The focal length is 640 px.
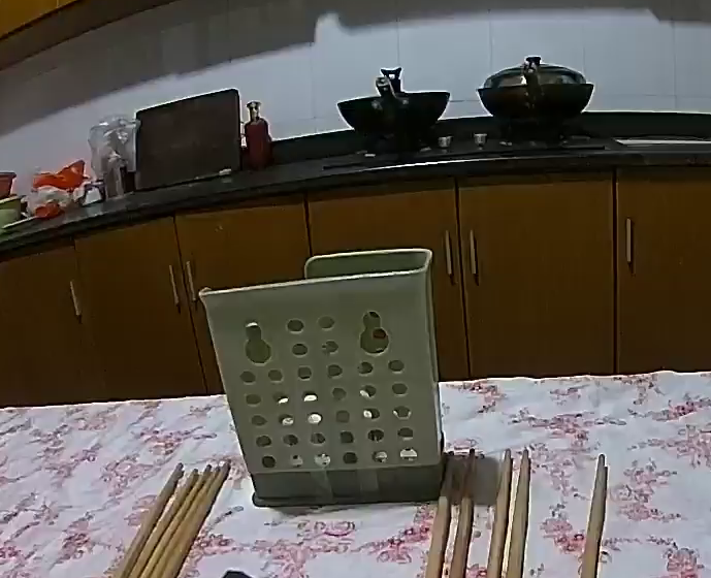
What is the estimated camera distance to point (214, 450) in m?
0.498

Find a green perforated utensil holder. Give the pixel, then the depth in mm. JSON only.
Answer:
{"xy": [327, 380], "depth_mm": 375}

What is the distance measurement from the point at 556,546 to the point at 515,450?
117 millimetres

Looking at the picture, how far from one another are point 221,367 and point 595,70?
191.1 centimetres

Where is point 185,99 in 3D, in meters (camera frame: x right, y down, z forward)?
(-0.653, -0.701, 2.225)

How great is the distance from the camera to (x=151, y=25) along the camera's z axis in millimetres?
2236

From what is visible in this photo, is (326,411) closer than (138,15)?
Yes

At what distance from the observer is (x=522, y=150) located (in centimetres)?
159.8

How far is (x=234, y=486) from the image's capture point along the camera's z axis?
1.442 feet

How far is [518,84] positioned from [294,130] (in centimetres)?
85.1

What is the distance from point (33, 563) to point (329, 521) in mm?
220

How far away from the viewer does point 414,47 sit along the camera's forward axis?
2.041 metres

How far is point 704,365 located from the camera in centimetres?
150.0

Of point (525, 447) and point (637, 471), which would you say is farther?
point (525, 447)

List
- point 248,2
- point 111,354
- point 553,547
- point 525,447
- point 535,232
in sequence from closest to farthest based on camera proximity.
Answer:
1. point 553,547
2. point 525,447
3. point 535,232
4. point 111,354
5. point 248,2

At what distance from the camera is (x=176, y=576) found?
0.343 metres

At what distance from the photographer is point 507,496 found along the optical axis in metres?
0.364

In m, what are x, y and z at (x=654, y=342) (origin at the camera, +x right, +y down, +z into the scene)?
(0.774, 0.126, 1.518)
